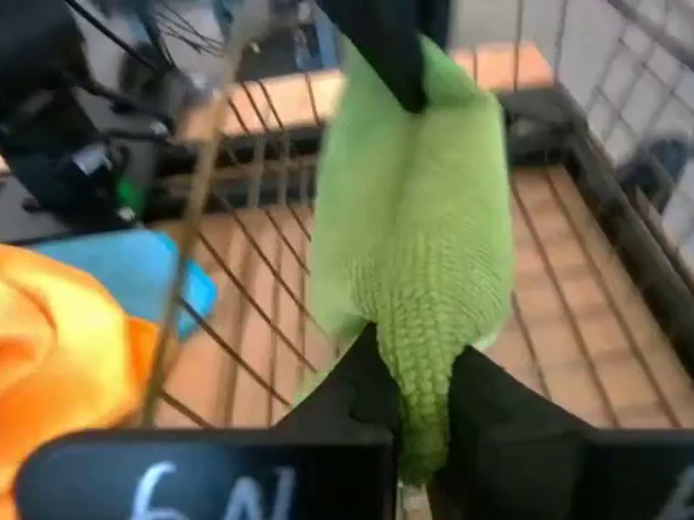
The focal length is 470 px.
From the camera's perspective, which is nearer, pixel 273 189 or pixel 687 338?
pixel 687 338

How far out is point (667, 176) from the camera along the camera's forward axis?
0.288 metres

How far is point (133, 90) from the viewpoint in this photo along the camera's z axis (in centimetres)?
43.5

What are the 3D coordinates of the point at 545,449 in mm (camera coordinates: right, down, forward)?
(19, 18, 44)

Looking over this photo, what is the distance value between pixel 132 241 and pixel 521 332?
0.819 ft

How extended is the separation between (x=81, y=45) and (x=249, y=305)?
0.632 ft

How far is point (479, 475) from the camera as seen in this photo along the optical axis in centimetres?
5.9

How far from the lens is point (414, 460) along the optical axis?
7.4 cm

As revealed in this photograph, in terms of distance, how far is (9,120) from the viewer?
279 mm

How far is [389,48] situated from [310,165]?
19.1cm

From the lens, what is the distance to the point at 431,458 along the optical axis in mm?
75

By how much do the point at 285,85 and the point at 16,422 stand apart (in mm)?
357

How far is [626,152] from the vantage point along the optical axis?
0.297 metres

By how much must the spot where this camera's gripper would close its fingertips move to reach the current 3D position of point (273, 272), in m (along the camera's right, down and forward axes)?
(-0.060, -0.010, 0.191)

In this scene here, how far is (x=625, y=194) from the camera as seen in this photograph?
27.9 centimetres

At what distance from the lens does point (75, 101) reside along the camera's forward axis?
315mm

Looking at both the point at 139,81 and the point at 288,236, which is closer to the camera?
the point at 288,236

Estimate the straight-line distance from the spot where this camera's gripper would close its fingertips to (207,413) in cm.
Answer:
17.4

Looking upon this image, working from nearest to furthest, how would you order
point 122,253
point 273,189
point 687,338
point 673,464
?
point 673,464, point 687,338, point 122,253, point 273,189

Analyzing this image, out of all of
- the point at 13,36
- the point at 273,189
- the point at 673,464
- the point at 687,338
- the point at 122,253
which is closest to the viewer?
the point at 673,464

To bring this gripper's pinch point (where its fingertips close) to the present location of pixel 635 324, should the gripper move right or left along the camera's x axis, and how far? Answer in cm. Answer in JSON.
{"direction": "right", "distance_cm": 13.7}

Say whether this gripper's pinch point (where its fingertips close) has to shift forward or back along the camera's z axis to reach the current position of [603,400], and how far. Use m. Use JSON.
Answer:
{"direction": "forward", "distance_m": 0.109}

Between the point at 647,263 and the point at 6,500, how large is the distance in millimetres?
338

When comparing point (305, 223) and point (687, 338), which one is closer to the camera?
point (687, 338)

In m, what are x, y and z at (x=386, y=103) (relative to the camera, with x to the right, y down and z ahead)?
(0.016, -0.063, 0.188)

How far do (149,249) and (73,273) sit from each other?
59mm

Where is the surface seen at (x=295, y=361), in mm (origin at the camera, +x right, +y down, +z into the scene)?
(-28, 56, 259)
